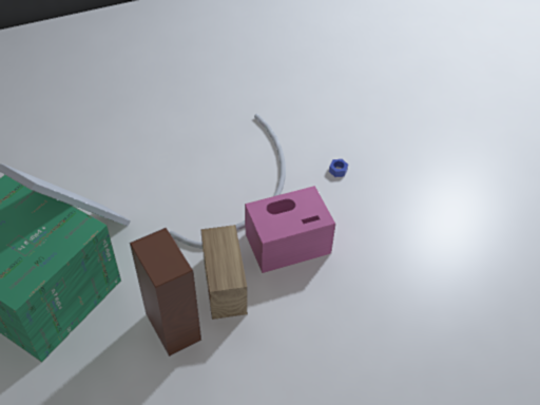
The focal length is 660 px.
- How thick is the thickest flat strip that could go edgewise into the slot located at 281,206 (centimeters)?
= 1.6
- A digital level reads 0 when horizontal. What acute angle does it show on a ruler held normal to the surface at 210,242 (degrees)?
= 90
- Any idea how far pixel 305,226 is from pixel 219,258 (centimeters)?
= 9.0
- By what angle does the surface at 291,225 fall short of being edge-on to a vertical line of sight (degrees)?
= 90
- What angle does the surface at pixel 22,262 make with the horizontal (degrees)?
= 0
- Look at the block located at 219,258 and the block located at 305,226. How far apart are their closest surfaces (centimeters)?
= 1.6
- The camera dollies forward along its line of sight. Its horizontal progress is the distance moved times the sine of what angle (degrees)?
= 41
